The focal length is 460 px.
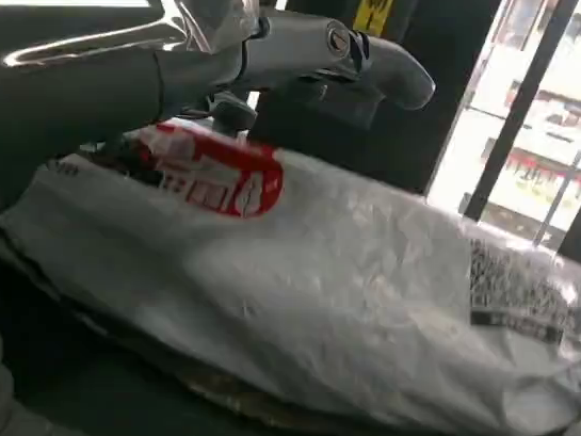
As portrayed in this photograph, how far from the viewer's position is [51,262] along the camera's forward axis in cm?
16.6

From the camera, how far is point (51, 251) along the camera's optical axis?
0.167 meters

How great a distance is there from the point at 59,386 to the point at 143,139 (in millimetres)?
93

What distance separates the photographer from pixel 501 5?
27.8 cm

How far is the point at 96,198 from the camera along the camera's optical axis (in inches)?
6.58

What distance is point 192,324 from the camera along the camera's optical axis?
0.512ft

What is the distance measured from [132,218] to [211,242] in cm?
3.0

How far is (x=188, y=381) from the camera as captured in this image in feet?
0.549

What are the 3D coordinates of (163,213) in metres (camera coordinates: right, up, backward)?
(-0.045, 0.002, -0.165)

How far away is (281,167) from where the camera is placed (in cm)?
18.1

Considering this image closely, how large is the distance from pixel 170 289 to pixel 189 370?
0.105 ft

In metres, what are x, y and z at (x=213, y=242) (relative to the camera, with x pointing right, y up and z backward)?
(-0.026, -0.008, -0.161)

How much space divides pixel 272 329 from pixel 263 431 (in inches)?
1.63

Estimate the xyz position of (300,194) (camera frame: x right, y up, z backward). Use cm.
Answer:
(0.4, 0.9, -17.7)

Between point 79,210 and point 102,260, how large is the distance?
0.020 metres

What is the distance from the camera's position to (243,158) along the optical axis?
18.1 centimetres

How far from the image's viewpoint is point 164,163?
0.178 metres
